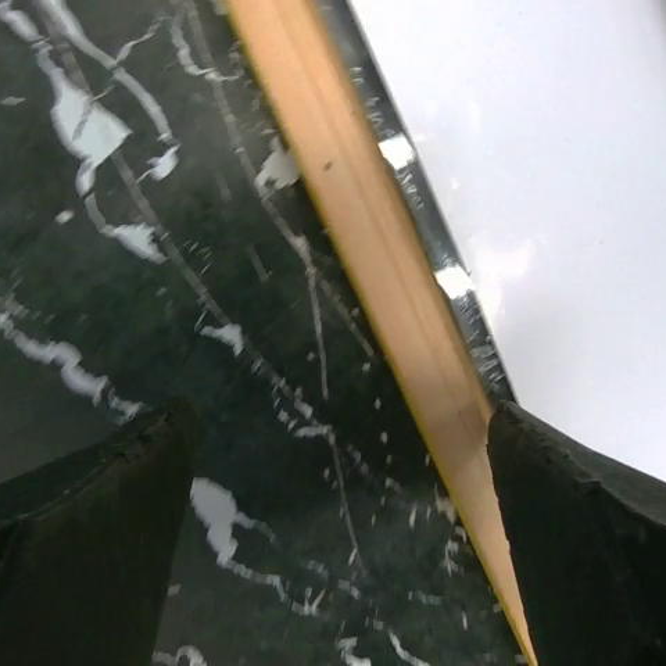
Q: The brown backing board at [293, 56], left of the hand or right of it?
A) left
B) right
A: A
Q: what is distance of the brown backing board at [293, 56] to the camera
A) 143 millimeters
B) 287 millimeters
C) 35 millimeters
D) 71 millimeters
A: A
